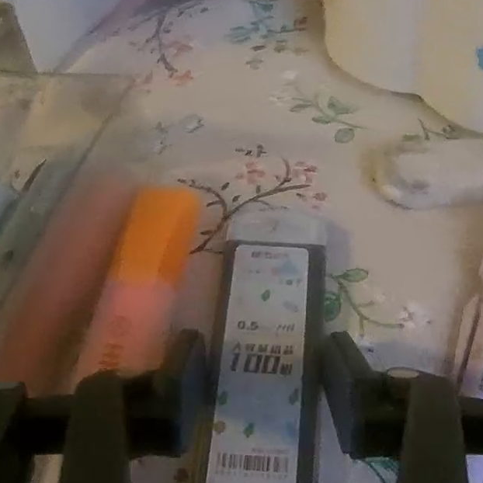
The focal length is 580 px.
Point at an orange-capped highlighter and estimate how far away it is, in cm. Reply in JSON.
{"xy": [129, 332], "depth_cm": 16.2}
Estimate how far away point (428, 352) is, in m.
0.162
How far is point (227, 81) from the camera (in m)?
0.251
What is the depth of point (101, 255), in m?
0.182
